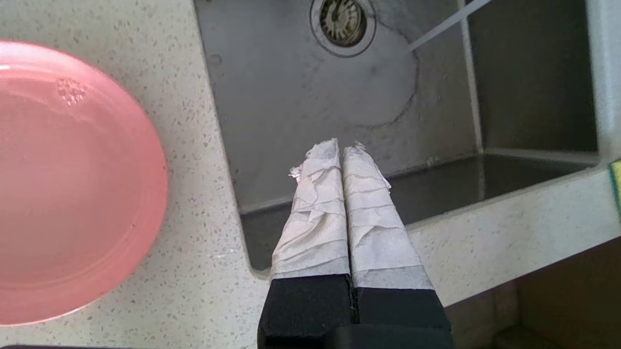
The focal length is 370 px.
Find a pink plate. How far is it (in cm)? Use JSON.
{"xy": [55, 182], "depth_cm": 27.9}
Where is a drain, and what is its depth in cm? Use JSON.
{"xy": [341, 7], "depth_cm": 59.8}
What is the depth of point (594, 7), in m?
0.474
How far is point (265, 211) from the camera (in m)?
0.560
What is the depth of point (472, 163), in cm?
61.4
